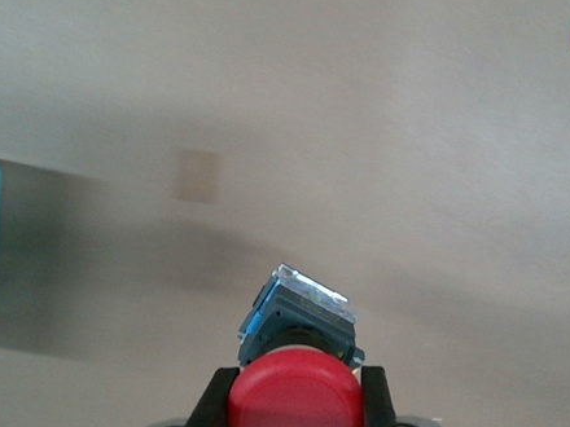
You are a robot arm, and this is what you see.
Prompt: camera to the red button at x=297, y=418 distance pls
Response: ~139 mm.

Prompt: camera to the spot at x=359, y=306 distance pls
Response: ~303 mm.

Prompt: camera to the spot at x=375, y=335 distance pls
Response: ~306 mm.

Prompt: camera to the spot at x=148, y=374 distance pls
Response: ~316 mm.

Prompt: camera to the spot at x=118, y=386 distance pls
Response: ~318 mm.

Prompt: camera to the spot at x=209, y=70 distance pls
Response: ~285 mm.

